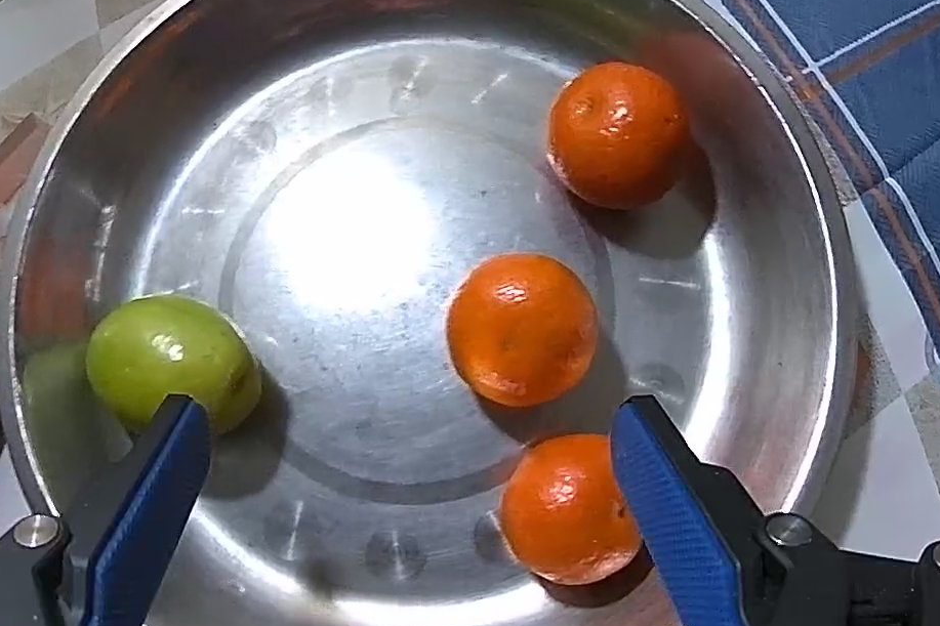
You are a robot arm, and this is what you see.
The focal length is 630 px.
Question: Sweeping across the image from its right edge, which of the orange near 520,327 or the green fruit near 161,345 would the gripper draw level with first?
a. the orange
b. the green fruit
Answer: a

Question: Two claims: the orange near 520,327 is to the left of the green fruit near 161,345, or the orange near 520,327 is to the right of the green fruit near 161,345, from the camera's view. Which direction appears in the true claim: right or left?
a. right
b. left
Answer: a

